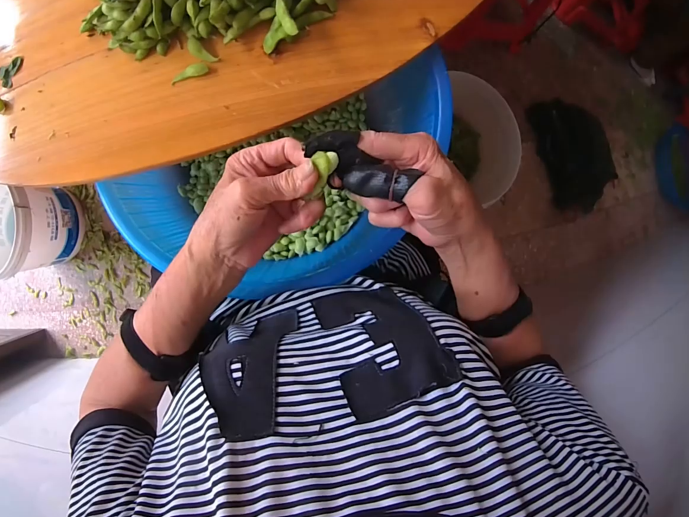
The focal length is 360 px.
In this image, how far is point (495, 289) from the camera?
30.8 centimetres

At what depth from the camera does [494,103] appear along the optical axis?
0.722 meters

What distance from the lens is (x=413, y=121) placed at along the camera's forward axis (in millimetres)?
381

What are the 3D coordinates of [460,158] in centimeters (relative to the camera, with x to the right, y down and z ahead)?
(32.6, -26.0, 94.1)

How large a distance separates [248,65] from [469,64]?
1.016 metres

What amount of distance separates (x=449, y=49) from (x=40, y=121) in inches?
44.95

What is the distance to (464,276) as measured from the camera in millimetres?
312

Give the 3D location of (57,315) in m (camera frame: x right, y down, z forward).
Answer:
(-0.928, 0.230, 0.923)

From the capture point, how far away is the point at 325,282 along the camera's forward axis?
34.1cm

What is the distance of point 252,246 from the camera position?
27.8 cm

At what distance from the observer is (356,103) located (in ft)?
1.498

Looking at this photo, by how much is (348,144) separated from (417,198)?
61 mm

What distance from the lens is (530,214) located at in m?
1.140

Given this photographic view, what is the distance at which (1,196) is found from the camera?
0.693 metres

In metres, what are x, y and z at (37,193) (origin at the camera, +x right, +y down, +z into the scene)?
(-0.777, -0.142, 0.672)

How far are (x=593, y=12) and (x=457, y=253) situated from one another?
54.69 inches

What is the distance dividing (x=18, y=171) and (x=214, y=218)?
0.245 meters

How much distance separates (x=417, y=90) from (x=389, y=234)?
0.164 metres
